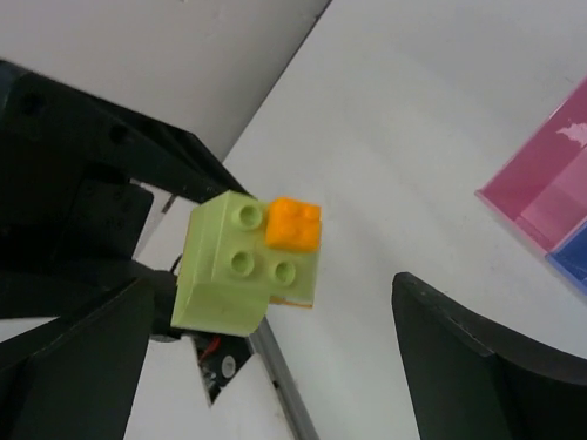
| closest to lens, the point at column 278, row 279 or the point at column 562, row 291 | The point at column 278, row 279 |
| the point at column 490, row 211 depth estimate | 0.425 m |
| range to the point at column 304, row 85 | 0.691 m |
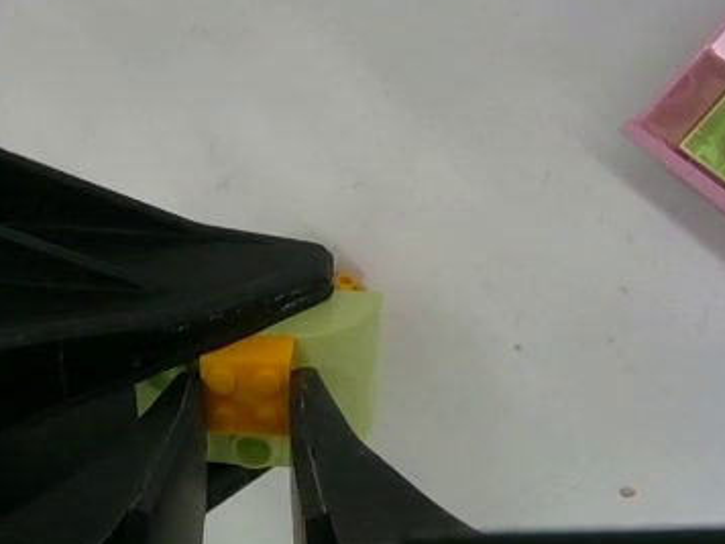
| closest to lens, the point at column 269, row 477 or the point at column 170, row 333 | The point at column 170, row 333 |
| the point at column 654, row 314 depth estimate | 0.322 m |
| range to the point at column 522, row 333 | 0.347 m |
